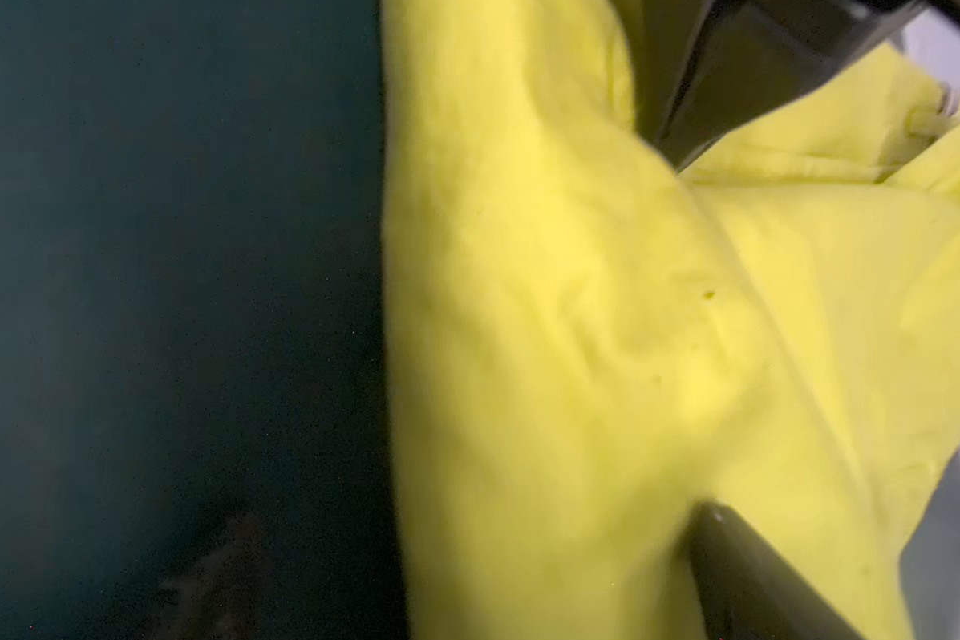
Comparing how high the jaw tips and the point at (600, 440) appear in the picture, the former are lower.
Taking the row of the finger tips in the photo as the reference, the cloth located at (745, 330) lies above it.
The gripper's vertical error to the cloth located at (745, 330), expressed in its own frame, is 1 in up.
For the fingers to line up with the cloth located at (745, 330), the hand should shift 2 in right.
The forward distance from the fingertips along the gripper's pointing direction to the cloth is 1 in.
